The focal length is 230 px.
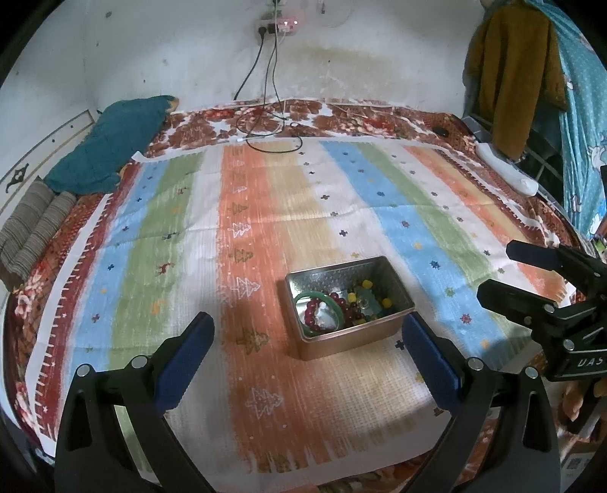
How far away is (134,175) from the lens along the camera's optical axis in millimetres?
547

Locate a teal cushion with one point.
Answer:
(109,144)

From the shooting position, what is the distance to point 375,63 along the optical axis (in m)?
0.838

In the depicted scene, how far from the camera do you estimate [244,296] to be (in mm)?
317

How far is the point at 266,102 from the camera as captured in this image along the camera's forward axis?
2.927 feet

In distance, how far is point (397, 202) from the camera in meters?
0.515

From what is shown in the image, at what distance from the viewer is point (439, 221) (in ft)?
1.596

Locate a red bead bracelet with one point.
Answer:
[343, 305]

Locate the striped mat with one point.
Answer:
(265, 212)

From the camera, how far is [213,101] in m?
0.852

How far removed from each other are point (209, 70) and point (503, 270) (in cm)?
126.6

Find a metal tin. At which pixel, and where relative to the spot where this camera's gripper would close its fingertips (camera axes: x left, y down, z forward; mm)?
(392,328), offset (-108, 65, 141)

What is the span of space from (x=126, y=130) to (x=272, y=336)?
0.875 metres

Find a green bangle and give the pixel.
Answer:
(307, 294)

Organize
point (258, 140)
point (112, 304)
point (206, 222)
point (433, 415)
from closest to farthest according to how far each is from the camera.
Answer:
point (433, 415)
point (112, 304)
point (206, 222)
point (258, 140)

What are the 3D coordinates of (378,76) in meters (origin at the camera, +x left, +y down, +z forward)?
(-0.356, -0.872, 0.891)

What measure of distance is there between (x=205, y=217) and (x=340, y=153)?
0.467 metres

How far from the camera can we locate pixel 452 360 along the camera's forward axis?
0.066 metres

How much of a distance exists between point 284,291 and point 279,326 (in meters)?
0.059

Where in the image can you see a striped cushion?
(30, 224)

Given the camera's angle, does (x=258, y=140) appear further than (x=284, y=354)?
Yes

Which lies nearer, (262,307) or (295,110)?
(262,307)

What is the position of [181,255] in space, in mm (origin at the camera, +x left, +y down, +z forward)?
(219, 9, 363)
